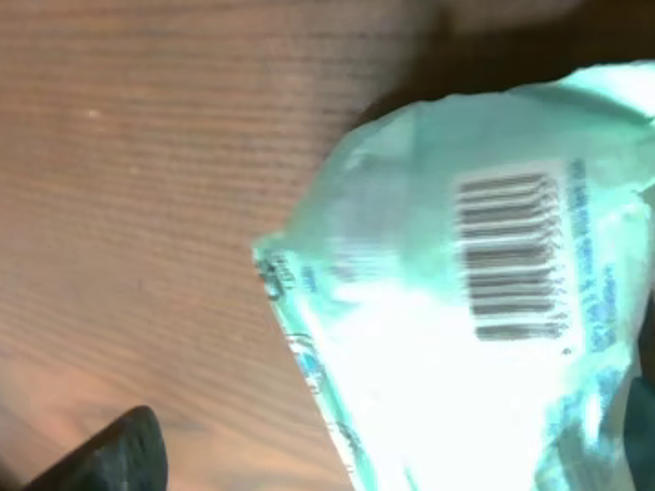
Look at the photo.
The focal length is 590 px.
distance camera the spot at (28, 135)
[metres]

0.184 meters

Measure the spot at (590, 146) to the spot at (269, 375), straight line. [metres]

0.135 meters

Please tell me the depth of the spot at (506, 276) as seen from the camera. [metres]

0.076 meters

From the camera, how far is the spot at (212, 154), in metres?

0.147 meters

Find the depth of the spot at (590, 146). [metres]

0.075 meters

Seen from the camera, which is farther off, the spot at (269, 375) or the spot at (250, 17)?

The spot at (269, 375)

Depth estimate for the spot at (546, 20), please. [metres]

0.090 meters

I need the actual distance from the spot at (250, 17) to the spot at (28, 135), not the on-screen one. [metres]

0.100 meters

